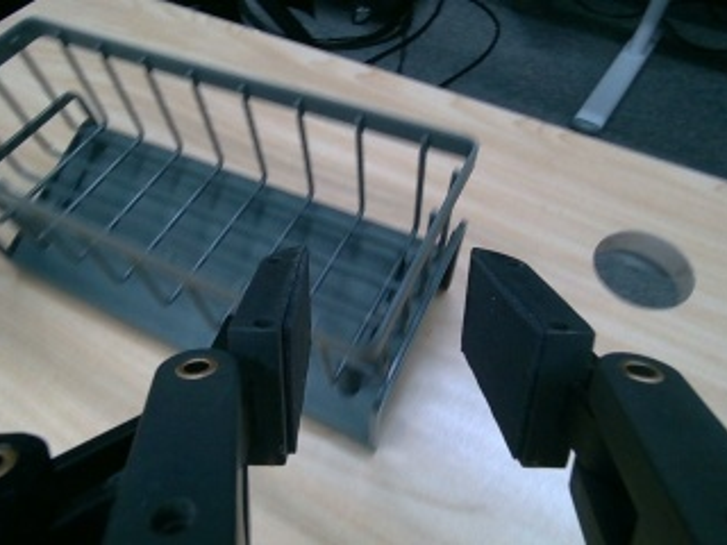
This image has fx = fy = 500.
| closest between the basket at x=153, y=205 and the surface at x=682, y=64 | the basket at x=153, y=205 |
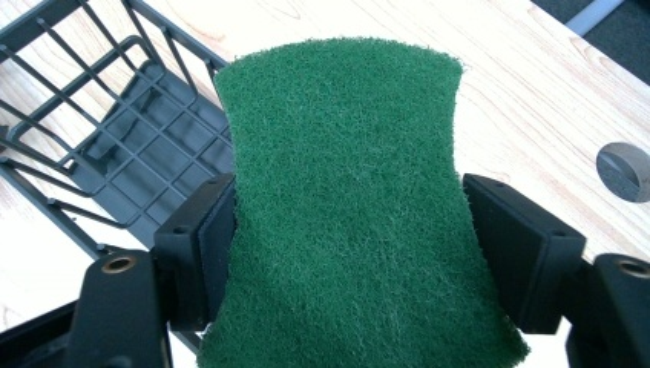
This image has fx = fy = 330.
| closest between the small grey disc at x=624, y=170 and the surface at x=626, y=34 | the small grey disc at x=624, y=170 |
